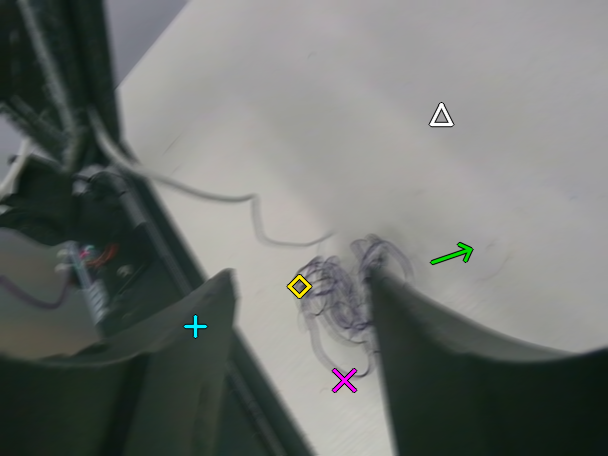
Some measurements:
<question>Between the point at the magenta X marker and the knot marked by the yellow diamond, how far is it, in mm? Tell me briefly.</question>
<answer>Somewhere around 97 mm.</answer>
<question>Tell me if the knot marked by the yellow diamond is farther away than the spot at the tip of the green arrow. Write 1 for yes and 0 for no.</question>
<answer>1</answer>
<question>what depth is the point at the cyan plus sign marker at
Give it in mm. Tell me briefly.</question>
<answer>94 mm from the camera.</answer>
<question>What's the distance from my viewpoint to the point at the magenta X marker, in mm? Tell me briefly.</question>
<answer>Approximately 325 mm.</answer>
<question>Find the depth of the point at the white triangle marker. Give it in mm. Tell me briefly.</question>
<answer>Maybe 350 mm.</answer>
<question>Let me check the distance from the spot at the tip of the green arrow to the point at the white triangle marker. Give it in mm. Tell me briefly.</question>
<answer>Roughly 133 mm.</answer>
